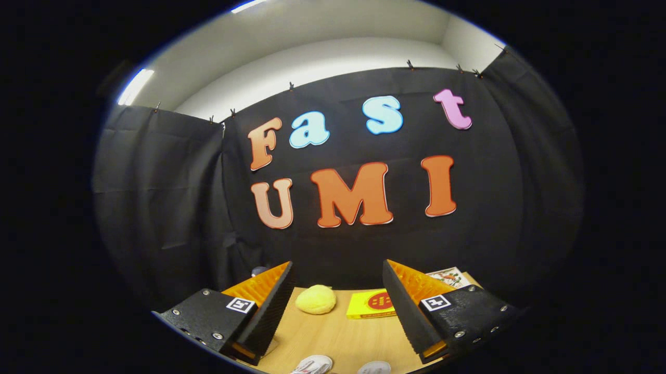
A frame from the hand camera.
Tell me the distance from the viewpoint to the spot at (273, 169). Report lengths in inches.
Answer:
roughly 36.5 inches
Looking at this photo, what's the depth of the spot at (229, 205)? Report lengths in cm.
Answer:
roughly 101.9 centimeters
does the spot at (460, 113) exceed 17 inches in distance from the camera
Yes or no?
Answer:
yes
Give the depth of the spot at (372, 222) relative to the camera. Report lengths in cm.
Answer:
roughly 78.8 centimeters
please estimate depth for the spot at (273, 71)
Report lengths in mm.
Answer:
roughly 1005 millimeters
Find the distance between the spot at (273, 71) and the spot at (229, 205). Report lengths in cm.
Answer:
roughly 130.7 centimeters
